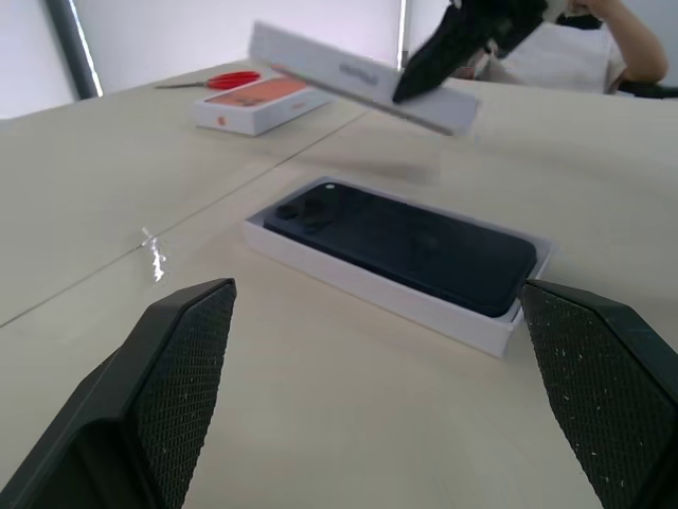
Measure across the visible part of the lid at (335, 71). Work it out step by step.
Physical size: about 16.9 cm
Edge pixels: (250, 41), (472, 120)
Apparent size = sqrt((472 - 250)^2 + (120 - 41)^2) = 236 px
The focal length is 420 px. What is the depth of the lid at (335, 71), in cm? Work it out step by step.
Distance = focal length * physical size / apparent size = 420 * 16.9 / 236 = 30.1 cm
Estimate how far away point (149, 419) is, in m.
0.061
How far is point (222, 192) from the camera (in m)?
0.354
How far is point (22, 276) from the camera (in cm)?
25.9
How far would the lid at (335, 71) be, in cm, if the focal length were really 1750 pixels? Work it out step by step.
Distance = focal length * physical size / apparent size = 1750 * 16.9 / 236 = 125.3 cm
